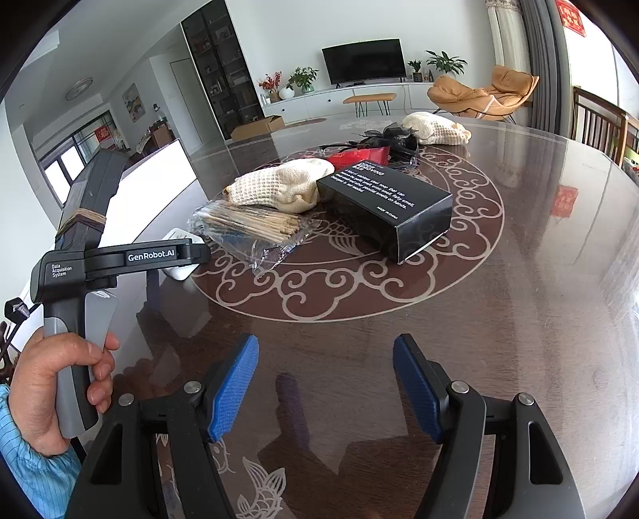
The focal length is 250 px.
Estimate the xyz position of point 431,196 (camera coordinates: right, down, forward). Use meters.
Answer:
(0.076, -0.055, 0.155)

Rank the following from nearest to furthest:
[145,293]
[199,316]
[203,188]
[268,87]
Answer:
[199,316], [145,293], [203,188], [268,87]

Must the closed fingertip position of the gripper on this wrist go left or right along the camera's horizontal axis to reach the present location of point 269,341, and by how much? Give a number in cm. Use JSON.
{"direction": "left", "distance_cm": 3.6}

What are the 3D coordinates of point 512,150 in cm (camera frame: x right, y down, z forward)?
(30.0, -19.9, 26.9)

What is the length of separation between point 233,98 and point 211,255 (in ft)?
11.63

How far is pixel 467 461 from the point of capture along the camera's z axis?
42 millimetres

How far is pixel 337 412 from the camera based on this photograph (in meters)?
0.11

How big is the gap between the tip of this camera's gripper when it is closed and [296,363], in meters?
0.02

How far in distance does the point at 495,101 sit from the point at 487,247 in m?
1.71

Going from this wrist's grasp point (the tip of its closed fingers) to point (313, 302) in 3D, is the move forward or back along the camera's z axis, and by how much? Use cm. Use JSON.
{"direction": "forward", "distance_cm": 3.5}

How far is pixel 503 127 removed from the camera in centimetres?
34.9

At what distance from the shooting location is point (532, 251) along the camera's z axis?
5.67 inches

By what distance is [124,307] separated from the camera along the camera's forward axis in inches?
8.57

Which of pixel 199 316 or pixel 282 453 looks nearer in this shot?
pixel 282 453

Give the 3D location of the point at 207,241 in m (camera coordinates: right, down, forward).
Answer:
(-0.132, -0.038, 0.255)

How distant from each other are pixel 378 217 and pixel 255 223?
0.386 ft

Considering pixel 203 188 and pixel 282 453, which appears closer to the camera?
pixel 282 453

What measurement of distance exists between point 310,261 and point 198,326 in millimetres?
103

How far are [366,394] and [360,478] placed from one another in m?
0.04

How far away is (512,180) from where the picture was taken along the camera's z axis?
0.697ft

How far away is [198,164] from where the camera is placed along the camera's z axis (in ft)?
1.85

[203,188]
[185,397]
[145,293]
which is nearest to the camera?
[185,397]

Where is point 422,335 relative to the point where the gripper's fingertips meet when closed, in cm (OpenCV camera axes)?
(5.5, -0.2, 0.0)

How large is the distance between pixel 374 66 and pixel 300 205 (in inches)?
113.52

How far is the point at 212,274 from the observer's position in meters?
0.21

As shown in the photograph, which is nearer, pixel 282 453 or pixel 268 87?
pixel 282 453

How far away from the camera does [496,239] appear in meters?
0.16
